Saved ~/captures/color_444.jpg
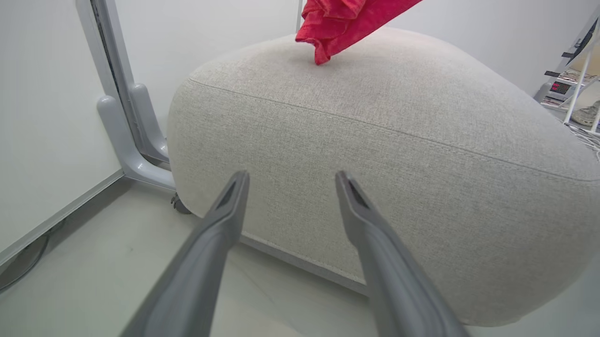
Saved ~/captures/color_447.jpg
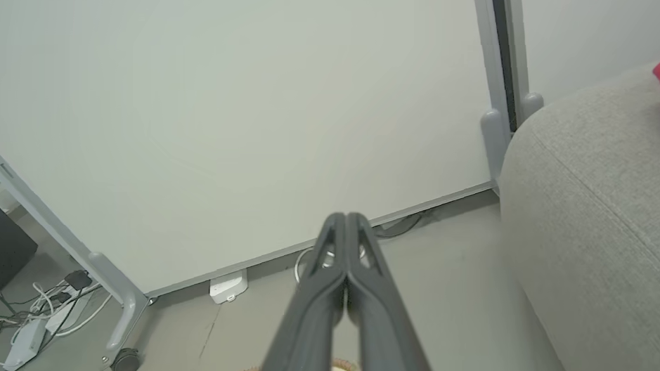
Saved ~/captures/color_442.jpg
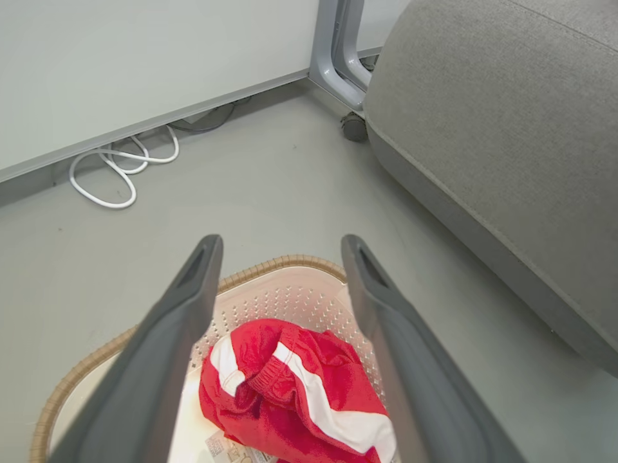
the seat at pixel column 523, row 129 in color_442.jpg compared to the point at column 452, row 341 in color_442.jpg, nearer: the seat at pixel column 523, row 129 in color_442.jpg
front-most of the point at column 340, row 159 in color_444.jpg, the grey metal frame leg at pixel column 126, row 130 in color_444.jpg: the point at column 340, row 159 in color_444.jpg
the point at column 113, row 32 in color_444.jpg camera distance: 16 in
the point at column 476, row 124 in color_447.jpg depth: 26 in
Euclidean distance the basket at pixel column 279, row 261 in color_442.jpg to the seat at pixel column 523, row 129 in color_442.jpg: 11 in
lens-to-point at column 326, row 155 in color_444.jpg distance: 10 in
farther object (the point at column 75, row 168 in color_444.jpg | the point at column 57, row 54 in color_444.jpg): the point at column 75, row 168 in color_444.jpg
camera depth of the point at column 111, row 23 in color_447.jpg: 23 in
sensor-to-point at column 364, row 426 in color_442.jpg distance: 12 in
